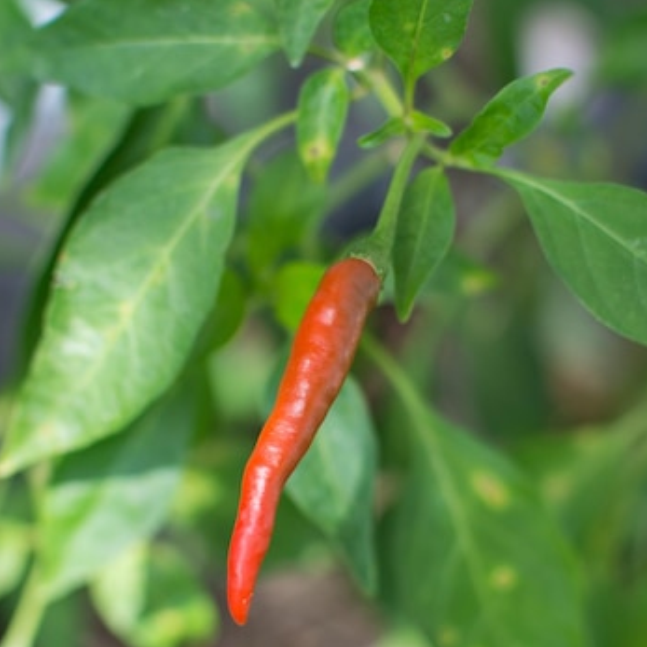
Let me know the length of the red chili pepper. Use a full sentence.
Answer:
Physically, the red chili pepper is about 5.3 centimetres in length.
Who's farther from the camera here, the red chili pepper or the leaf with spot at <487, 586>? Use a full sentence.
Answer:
Depth comparison of the red chili pepper and the leaf with spot at <487, 586>: the farther is the leaf with spot.
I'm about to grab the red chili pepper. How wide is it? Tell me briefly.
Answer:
The width of the red chili pepper is 0.7 centimetres.
